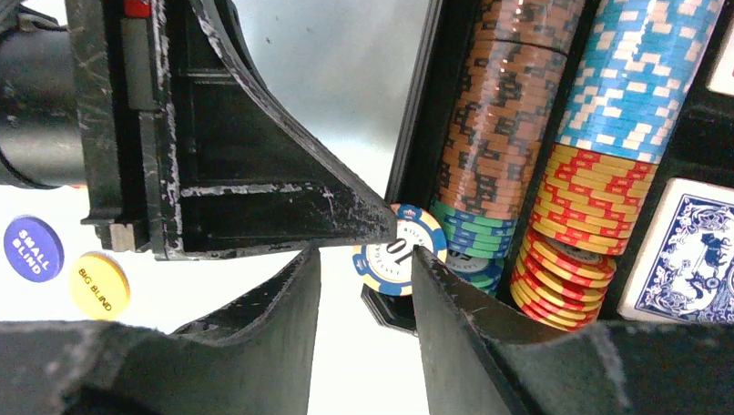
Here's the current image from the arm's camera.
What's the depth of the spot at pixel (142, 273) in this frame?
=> 260 millimeters
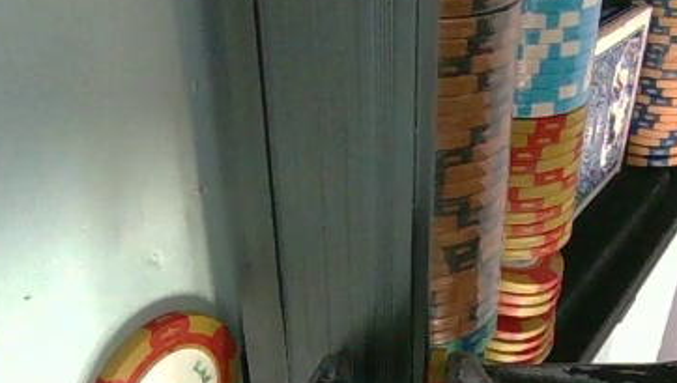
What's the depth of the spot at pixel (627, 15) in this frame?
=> 272 millimeters
